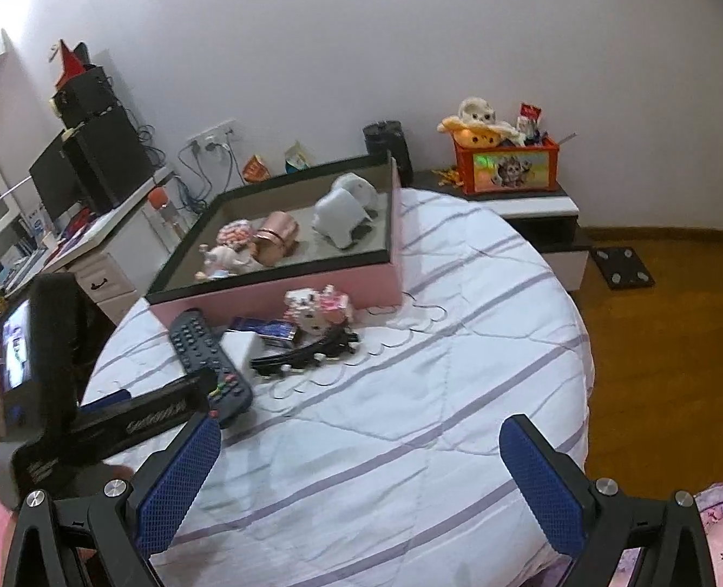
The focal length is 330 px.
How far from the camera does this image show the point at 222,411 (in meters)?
0.224

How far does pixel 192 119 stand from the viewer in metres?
1.078

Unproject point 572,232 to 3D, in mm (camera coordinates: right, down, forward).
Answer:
(670, -207, 902)

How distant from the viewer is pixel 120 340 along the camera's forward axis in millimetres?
367

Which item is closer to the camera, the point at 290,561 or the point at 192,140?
the point at 290,561

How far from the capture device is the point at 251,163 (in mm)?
1150

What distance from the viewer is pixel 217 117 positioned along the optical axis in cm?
107.7

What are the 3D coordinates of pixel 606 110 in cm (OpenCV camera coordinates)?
(92.8, -72.6, 87.1)

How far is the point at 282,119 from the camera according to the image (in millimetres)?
1089

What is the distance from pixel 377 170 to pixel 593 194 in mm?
1215

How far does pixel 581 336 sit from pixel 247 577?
1.011 feet

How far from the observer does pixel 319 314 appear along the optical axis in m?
0.273

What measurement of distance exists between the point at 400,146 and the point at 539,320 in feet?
2.913

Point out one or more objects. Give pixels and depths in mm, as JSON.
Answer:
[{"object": "white striped quilt", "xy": [418, 412], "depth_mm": 213}, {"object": "remote", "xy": [208, 357], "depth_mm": 262}, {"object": "orange toy box", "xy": [504, 168], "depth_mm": 910}]

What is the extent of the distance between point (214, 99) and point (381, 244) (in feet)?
3.672

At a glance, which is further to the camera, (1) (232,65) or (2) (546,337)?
(1) (232,65)

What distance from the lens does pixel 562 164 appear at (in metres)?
1.076

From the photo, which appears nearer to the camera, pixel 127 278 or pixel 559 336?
pixel 559 336
